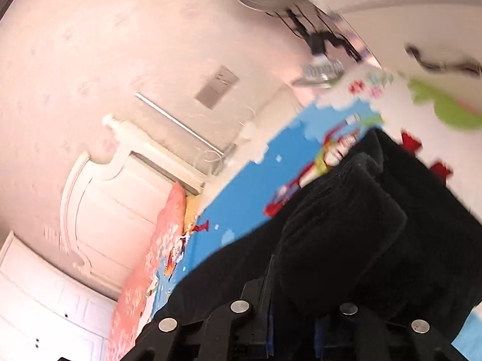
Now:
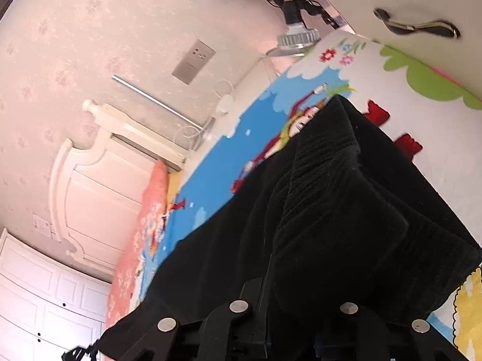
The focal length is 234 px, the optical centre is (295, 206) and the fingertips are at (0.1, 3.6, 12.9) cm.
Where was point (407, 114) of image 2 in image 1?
[437, 142]
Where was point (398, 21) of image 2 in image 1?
[429, 57]
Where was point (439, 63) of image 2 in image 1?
[462, 96]
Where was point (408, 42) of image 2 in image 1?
[435, 76]
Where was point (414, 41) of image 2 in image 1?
[440, 76]
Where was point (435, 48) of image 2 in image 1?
[458, 82]
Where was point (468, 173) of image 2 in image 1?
out of view
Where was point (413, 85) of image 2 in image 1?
[440, 116]
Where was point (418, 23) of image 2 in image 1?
[447, 59]
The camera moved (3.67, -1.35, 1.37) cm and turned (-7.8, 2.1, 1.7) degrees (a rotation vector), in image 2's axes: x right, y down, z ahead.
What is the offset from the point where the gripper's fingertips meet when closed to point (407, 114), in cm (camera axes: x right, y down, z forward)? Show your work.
Match in image 1: (437, 142)
Lens distortion: too large to triangulate
Estimated depth ≈ 19.1 cm
Right of the camera ≈ 10.6 cm
Down from the camera ≈ -8.7 cm
From the fingertips = (right, down, depth) - fingertips = (10.6, -8.7, 19.1) - (0.1, 3.6, 12.9) = (10.5, -12.3, 6.2) cm
Between the fingers? no
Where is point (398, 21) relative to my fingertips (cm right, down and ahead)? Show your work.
Match in image 1: (429, 57)
Lens distortion: too large to triangulate
Estimated depth ≈ 16.5 cm
Right of the camera ≈ 10.5 cm
Down from the camera ≈ -18.9 cm
From the fingertips = (right, down, depth) - fingertips = (10.5, -18.9, 16.5) - (0.1, 3.6, 12.9) = (10.4, -22.5, 3.6) cm
Between the fingers? no
